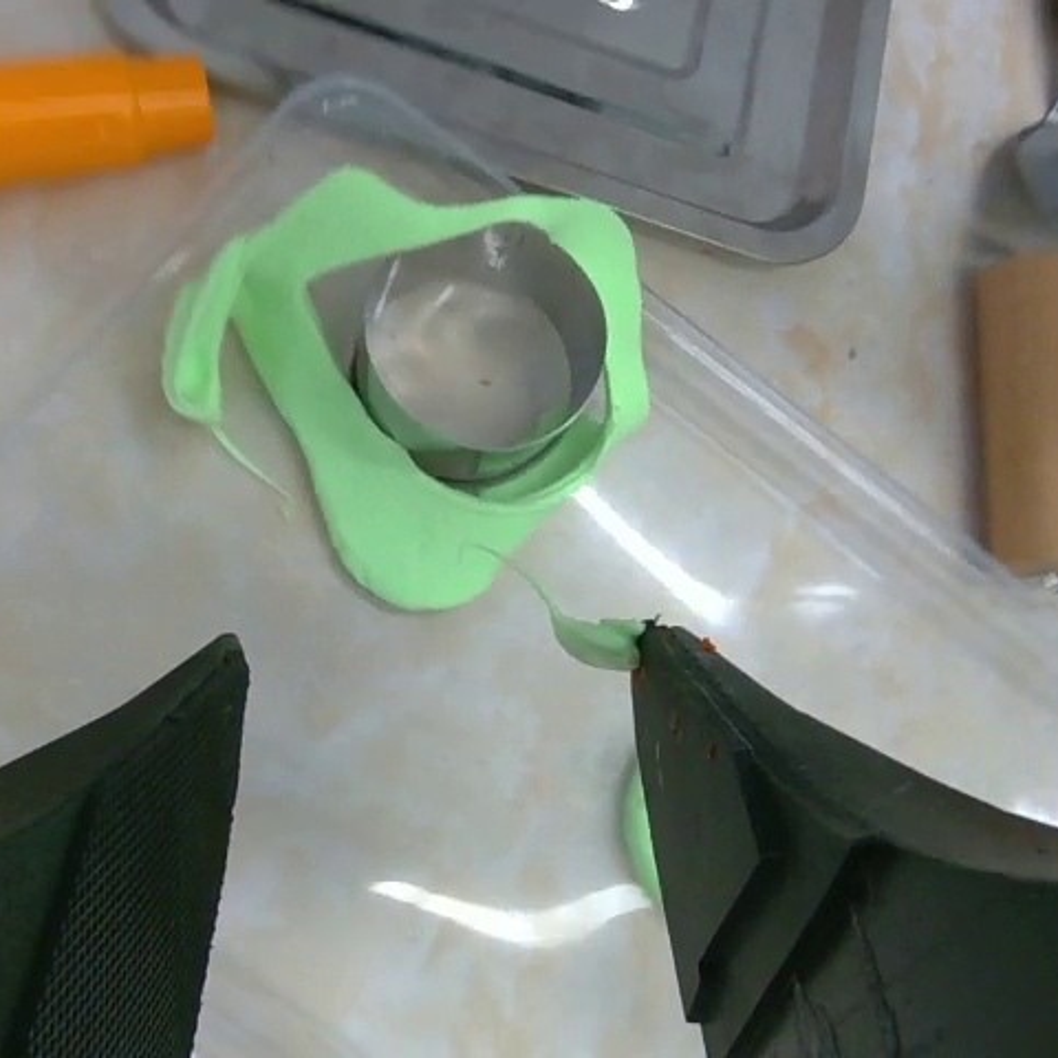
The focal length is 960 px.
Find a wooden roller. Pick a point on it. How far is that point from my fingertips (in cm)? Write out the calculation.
Where the fingertips would meet: pixel (454, 653), depth ≈ 14.9 cm
Wooden roller: pixel (1045, 505), depth ≈ 29.9 cm
Forward = object depth - fingertip depth = 29.9 - 14.9 = 15.0 cm
Right of the fingertips ≈ 18.7 cm
Down from the fingertips ≈ -2.7 cm
Distance = √(forward² + right² + down²) = √(15.0² + 18.7² + (-2.7)²) = 24.1 cm
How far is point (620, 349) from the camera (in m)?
0.27
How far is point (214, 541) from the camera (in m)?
0.27
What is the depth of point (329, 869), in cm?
25.7
